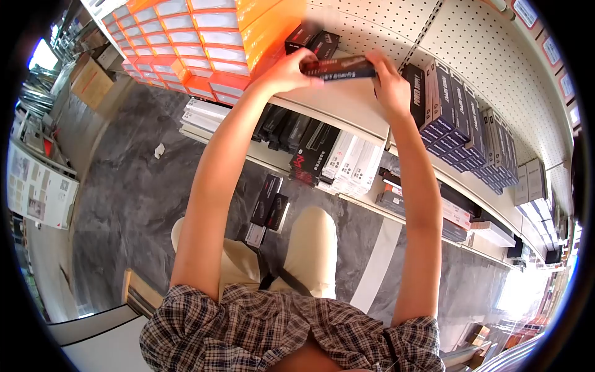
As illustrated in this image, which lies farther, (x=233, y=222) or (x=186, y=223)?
(x=233, y=222)

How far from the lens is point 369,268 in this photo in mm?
860

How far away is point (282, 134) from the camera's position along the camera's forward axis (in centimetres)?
75.2

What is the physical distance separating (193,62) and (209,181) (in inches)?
11.91

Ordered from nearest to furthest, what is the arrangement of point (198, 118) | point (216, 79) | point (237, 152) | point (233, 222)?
point (237, 152) → point (216, 79) → point (198, 118) → point (233, 222)

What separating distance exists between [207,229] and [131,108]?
176.8 centimetres

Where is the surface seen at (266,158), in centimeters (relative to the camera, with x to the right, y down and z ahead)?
(-14.1, -9.4, 86.6)

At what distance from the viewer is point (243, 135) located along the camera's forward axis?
1.018 ft

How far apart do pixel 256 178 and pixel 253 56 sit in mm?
702

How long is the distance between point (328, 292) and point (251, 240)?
1.250ft

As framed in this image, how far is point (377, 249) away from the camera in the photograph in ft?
2.89

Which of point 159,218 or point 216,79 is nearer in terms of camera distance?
point 216,79

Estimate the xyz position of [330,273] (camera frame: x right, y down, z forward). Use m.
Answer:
(0.114, 0.319, 0.579)

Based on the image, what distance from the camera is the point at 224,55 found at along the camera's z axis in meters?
0.29

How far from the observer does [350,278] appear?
0.85 metres

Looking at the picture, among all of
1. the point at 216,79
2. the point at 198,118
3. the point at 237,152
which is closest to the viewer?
the point at 237,152

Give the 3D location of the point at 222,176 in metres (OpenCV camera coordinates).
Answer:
(-0.120, -0.004, 0.289)

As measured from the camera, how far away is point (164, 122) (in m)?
1.06

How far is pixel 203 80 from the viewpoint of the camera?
0.39m

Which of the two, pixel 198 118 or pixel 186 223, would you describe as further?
pixel 198 118

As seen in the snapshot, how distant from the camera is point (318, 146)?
0.68 meters

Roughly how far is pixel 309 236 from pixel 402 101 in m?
0.47

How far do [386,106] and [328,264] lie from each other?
1.647ft
